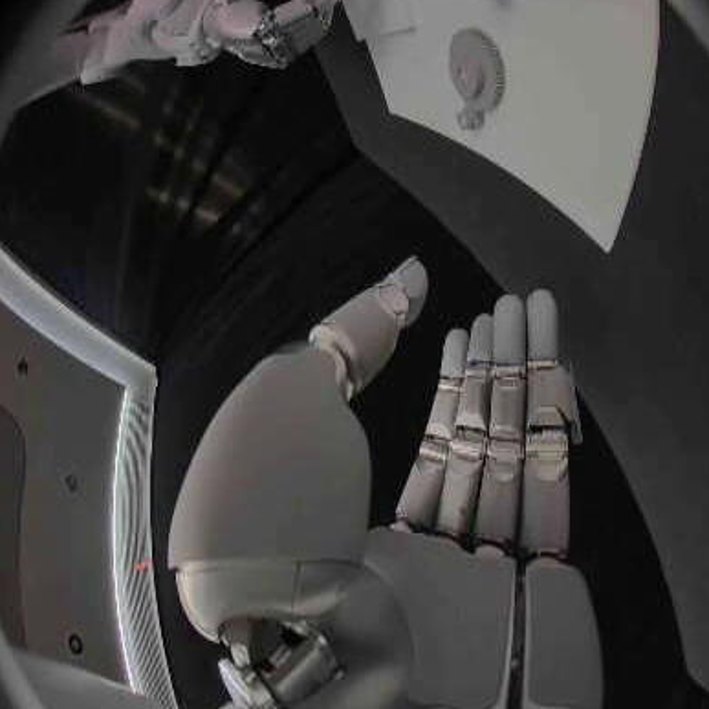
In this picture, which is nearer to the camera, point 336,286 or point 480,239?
point 480,239

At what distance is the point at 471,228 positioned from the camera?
1.074 ft

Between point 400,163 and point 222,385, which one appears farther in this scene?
point 222,385

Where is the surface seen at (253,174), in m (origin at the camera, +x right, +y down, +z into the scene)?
(-0.506, -0.713, 1.099)

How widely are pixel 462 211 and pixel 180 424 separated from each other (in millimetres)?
1408

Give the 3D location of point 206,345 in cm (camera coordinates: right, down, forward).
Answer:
(-78.8, -5.4, 122.4)

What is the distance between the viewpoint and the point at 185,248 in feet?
3.84

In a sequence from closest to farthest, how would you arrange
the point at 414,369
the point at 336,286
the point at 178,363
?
the point at 414,369, the point at 336,286, the point at 178,363

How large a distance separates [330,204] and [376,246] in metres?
0.39

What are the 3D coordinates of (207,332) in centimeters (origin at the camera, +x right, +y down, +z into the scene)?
(-79.5, -10.9, 125.4)

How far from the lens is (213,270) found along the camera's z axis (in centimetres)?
131.3

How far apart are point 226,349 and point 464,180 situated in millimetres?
1148

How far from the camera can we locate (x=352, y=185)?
1.18m

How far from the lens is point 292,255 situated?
115.4 centimetres

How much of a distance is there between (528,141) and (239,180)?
4.260 feet

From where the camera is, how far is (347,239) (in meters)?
1.05

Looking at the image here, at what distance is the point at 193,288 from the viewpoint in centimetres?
131.6

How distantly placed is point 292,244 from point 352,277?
41.9cm

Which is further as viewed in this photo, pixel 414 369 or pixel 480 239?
pixel 414 369

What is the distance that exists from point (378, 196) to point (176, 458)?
140.8 centimetres

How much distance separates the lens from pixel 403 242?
933mm

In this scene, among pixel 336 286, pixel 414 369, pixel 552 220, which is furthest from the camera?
pixel 336 286

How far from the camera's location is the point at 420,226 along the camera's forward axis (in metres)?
0.93
